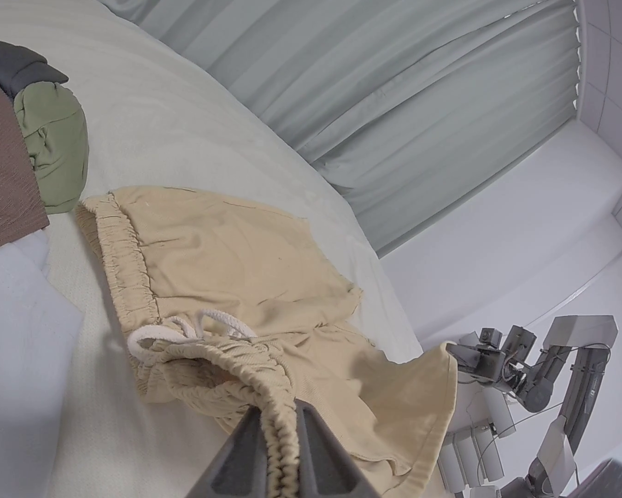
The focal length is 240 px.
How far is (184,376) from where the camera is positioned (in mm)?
94

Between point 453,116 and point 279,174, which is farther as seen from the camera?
point 453,116

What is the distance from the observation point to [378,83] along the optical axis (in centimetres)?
113.4

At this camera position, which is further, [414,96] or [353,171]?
[353,171]

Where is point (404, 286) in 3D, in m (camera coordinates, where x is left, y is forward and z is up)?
(-0.884, 2.189, -0.336)

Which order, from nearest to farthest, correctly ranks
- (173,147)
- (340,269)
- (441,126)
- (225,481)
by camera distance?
(225,481) → (173,147) → (340,269) → (441,126)

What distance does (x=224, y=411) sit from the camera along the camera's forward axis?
0.082 metres

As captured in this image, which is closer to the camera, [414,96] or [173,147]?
[173,147]

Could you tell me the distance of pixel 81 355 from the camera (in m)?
0.094

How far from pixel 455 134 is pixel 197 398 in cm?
192.8

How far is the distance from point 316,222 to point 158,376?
0.616m

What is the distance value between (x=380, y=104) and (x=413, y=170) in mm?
614

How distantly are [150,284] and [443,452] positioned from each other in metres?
2.726

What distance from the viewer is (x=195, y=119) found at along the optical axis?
1.422 ft

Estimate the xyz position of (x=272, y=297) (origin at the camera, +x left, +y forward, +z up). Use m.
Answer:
(0.045, 0.273, -0.057)

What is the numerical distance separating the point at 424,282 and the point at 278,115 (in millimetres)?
1825

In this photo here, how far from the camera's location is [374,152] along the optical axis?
144.7 centimetres

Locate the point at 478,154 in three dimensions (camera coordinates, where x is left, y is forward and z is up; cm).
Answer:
(-130.4, 164.2, 75.1)

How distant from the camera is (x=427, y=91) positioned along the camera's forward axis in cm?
118.0

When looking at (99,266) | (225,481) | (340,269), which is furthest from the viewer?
(340,269)

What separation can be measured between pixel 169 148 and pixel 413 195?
6.116ft

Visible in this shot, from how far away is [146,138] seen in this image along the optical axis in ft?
0.859

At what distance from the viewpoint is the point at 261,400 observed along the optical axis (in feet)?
0.228
